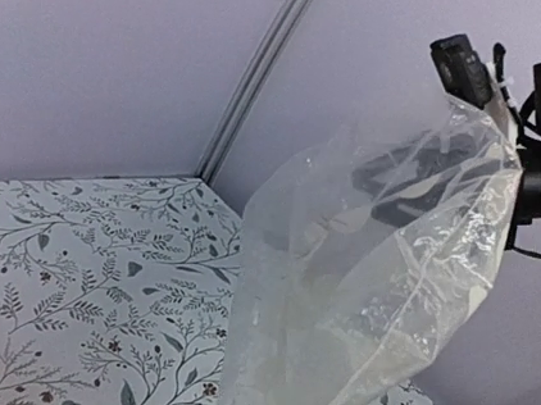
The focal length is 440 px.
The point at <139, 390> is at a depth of 373 millimetres.
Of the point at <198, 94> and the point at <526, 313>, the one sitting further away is the point at <198, 94>.
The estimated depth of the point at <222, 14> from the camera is 658 millimetres.
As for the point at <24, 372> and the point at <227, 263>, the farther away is the point at <227, 263>.
